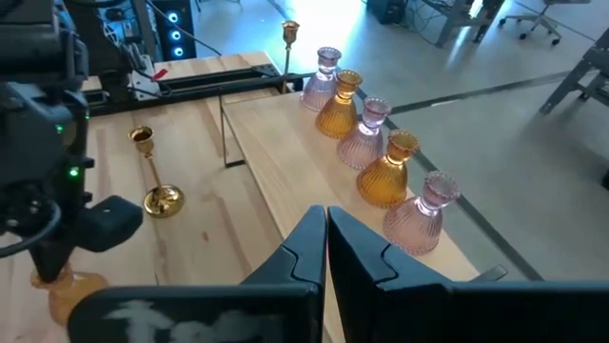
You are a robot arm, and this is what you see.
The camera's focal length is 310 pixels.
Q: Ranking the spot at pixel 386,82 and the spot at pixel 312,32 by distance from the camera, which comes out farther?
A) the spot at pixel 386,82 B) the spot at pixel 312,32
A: B) the spot at pixel 312,32
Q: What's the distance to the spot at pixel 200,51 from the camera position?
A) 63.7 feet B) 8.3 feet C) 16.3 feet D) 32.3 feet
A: B) 8.3 feet
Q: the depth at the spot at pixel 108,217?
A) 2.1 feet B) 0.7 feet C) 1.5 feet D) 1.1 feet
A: D) 1.1 feet
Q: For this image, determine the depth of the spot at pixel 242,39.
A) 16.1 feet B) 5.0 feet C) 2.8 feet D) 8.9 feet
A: D) 8.9 feet
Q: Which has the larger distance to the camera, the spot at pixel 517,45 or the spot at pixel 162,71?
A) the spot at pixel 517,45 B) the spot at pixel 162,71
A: A) the spot at pixel 517,45
